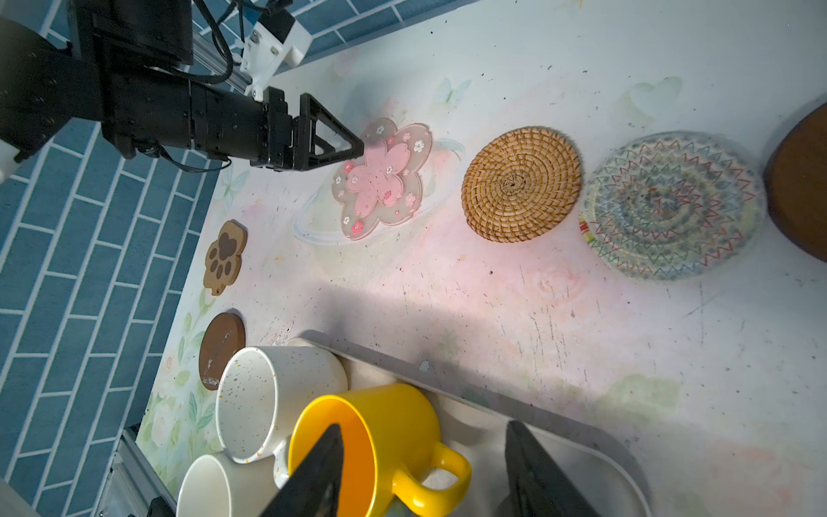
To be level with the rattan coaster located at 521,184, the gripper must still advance 21.6cm.
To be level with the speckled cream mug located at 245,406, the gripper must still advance 14.0cm.
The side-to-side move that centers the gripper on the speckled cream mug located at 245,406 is 17.5cm to the left.
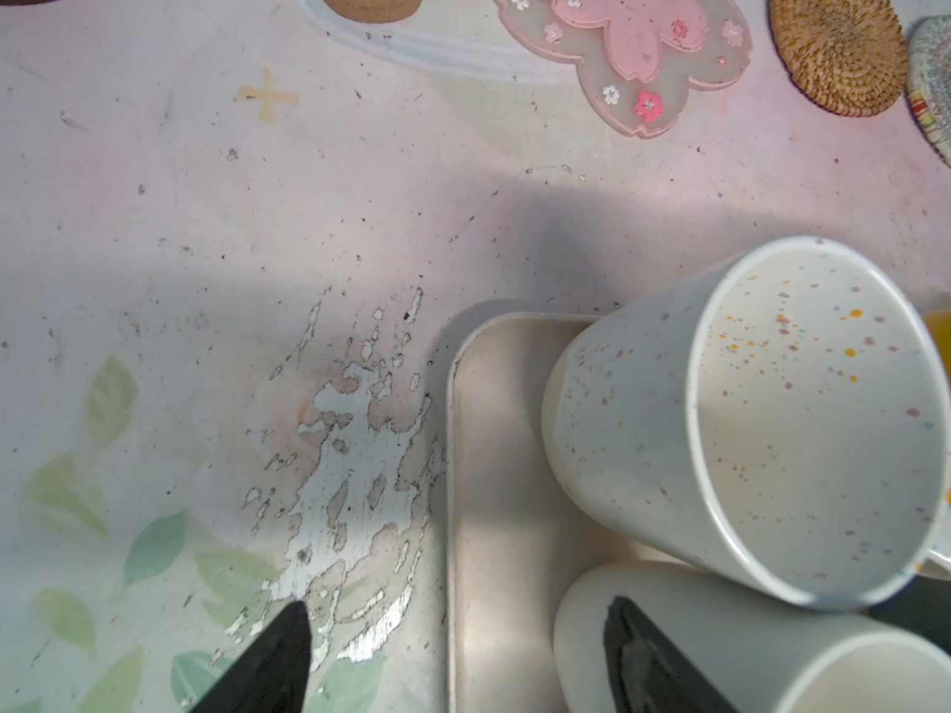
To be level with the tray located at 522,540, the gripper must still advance 6.6cm.
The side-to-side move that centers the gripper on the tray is 2.7cm to the right.
